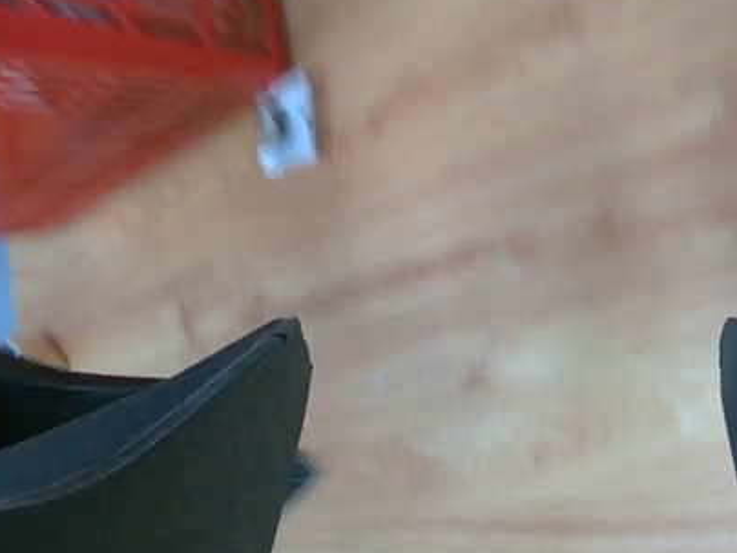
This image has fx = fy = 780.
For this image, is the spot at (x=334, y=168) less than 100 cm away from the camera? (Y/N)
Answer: Y
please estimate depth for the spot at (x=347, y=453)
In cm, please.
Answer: 48.7 cm
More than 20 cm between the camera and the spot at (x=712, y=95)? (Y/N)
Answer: Y
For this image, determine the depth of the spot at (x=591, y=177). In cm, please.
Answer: 35.2 cm
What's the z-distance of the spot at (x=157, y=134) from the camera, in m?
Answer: 0.558 m
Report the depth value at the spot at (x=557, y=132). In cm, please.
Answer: 36.6 cm
